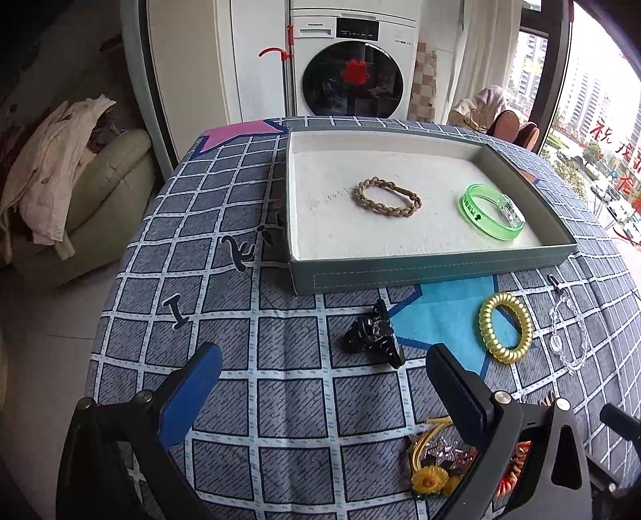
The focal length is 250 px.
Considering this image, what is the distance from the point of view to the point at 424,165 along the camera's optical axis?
26.8 centimetres

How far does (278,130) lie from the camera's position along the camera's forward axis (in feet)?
1.104

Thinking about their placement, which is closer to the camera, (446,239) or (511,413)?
(511,413)

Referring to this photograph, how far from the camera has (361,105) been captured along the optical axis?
1.002 meters

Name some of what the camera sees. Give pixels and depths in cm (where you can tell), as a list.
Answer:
- checked tablecloth (224, 224): 20.5 cm
- clear bead chain (569, 336)
- gold coil tie (506, 327)
- braided tan band (388, 197)
- grey tray (401, 276): 15.4 cm
- green bangle (491, 211)

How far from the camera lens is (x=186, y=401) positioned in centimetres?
7.0

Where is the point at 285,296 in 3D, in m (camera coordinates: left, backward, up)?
(0.025, -0.160, -0.015)

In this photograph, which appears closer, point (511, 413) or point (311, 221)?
point (511, 413)

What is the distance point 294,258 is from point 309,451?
105 millimetres

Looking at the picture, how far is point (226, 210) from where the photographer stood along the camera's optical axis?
0.217 m

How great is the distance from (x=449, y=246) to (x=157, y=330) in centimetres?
23.5

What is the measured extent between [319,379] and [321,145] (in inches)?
10.29

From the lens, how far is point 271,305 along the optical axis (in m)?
0.156

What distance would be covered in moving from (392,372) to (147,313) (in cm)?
17.7

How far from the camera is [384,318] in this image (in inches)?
5.31

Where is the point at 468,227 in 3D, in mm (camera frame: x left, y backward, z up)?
(-136, -201, 43)

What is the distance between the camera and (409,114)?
1.099 m
